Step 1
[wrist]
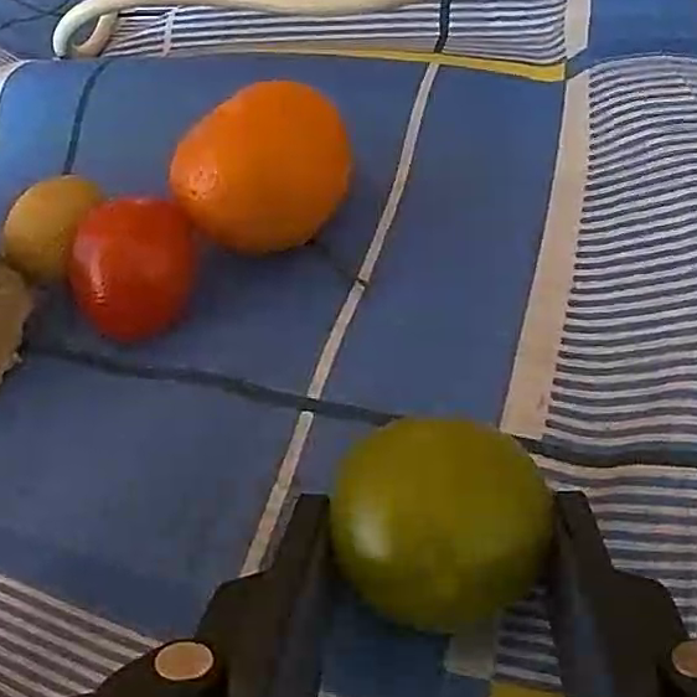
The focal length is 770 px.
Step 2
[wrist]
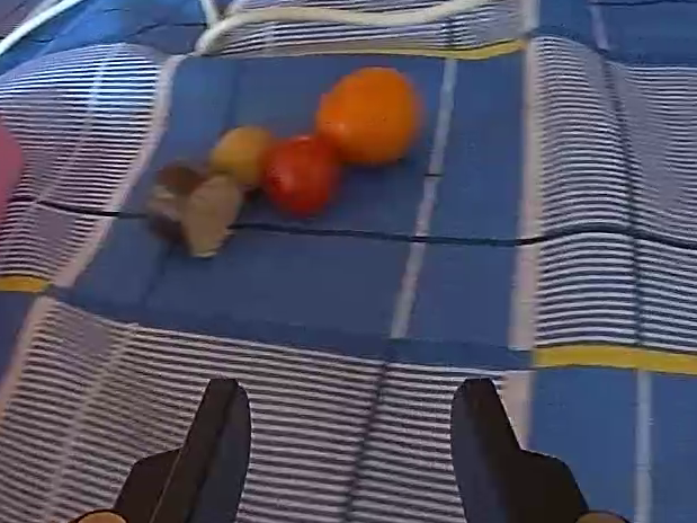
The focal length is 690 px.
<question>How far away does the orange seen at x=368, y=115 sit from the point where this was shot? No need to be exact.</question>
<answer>10 in</answer>
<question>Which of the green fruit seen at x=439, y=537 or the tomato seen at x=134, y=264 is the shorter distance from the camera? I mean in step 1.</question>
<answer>the green fruit</answer>
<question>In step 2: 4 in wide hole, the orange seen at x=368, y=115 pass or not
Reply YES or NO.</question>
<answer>YES</answer>
